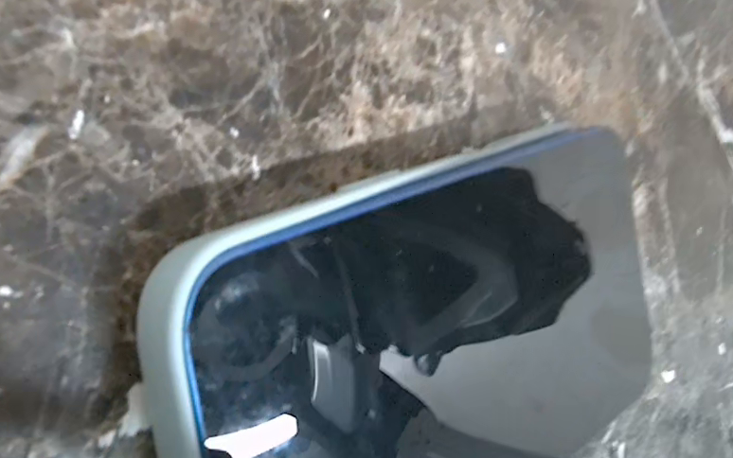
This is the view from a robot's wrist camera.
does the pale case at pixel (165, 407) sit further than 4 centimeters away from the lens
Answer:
yes
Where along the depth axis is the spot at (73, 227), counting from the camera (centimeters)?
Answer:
Depth: 9.1 centimeters.
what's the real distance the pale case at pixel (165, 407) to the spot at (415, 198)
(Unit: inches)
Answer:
I'd say 2.5 inches.
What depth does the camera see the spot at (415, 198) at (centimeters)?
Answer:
13.1 centimeters or so.
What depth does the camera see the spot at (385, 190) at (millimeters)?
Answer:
The depth is 125 millimeters.
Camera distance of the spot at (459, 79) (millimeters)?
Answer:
Around 170 millimeters.
